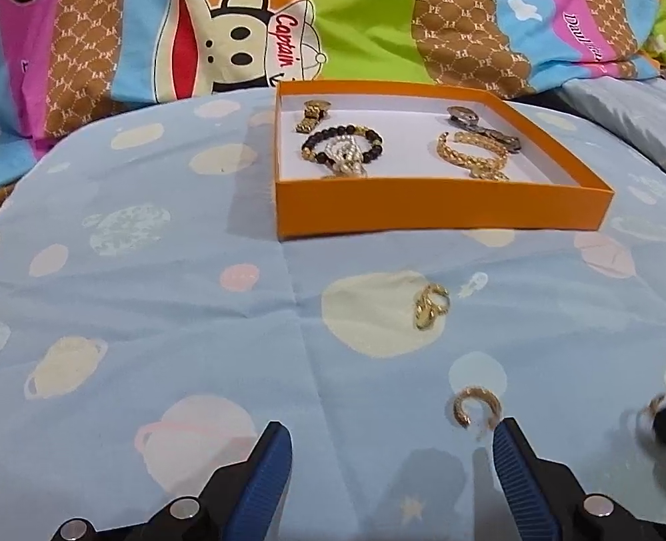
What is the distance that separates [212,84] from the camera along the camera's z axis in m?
0.441

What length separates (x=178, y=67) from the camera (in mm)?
429

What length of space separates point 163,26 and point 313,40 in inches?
7.60

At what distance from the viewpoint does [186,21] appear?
40.8 centimetres

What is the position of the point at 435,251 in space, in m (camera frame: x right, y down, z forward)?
(0.051, -0.010, 0.204)

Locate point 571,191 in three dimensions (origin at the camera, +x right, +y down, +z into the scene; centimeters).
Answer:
(13.7, -5.0, 20.9)

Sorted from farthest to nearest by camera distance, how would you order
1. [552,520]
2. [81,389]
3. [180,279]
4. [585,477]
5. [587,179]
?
[587,179] → [180,279] → [81,389] → [585,477] → [552,520]

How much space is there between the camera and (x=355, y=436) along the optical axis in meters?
0.131

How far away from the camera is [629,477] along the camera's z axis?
0.109m

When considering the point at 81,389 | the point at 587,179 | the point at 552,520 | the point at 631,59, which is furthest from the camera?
the point at 631,59

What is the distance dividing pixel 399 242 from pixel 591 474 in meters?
0.143

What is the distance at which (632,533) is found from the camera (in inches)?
1.96

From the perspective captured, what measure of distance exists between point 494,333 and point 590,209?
126 millimetres

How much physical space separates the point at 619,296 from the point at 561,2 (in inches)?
25.55

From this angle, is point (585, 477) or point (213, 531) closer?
point (213, 531)

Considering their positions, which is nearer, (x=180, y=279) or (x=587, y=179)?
(x=180, y=279)

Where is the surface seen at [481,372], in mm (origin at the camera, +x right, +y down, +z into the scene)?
(58, 40, 150)

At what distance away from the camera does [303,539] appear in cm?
10.4

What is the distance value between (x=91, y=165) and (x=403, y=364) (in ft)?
0.965

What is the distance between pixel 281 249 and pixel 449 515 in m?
0.145

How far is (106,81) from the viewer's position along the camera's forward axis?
0.407 m

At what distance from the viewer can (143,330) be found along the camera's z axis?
0.165 meters

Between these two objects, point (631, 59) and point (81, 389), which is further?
point (631, 59)
